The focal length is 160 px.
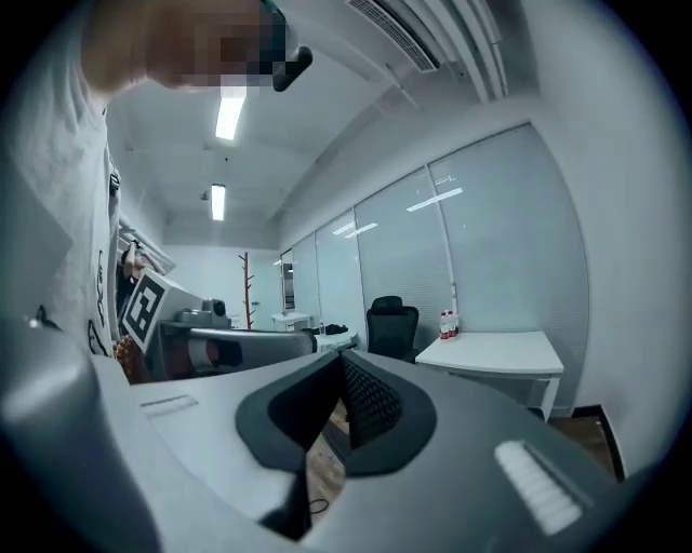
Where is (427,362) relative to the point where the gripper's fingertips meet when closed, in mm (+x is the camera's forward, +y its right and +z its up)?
(768, 505, -486)

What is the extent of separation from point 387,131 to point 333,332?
2711mm

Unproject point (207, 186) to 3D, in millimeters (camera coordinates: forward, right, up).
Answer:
(2394, -2740, 1744)

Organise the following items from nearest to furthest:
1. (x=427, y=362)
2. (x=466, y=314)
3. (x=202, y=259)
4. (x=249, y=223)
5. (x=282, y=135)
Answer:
(x=427, y=362)
(x=466, y=314)
(x=282, y=135)
(x=202, y=259)
(x=249, y=223)

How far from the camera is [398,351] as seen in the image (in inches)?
54.41

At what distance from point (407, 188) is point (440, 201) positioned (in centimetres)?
43.6

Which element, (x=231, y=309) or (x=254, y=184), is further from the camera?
(x=231, y=309)

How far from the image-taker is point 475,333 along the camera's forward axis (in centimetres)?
113.4

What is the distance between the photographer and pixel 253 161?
218.8 centimetres

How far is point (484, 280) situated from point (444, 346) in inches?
24.66

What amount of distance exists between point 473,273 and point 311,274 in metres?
2.71

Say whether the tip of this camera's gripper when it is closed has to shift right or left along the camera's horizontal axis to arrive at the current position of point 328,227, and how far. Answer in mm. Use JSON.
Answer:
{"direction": "left", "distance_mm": 314}

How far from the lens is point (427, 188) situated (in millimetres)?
1430

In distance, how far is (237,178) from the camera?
2491mm

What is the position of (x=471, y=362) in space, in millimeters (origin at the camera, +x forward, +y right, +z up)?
(741, 724, -507)

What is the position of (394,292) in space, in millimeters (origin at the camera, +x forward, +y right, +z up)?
(1812, 540, -197)

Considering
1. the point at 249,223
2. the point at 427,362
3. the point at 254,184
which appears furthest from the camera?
the point at 249,223

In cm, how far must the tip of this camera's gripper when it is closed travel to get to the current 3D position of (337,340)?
175.3

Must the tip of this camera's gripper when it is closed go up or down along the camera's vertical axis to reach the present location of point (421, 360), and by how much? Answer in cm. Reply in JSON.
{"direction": "down", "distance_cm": 48.4}

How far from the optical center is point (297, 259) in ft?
12.19

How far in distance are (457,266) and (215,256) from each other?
5.00 meters

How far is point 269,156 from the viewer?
85.03 inches

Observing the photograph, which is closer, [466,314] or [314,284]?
[466,314]

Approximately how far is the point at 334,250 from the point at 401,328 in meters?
1.68

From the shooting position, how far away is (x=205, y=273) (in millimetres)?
3421

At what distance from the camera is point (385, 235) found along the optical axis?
6.172ft
